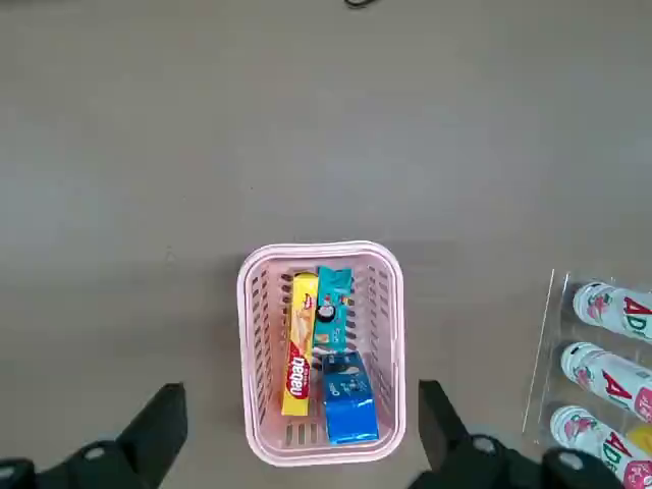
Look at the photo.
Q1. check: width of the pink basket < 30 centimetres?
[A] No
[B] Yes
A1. B

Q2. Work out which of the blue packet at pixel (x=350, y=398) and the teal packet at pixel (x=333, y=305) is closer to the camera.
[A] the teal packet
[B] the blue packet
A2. B

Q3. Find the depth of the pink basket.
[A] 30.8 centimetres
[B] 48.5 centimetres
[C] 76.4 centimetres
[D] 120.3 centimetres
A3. B

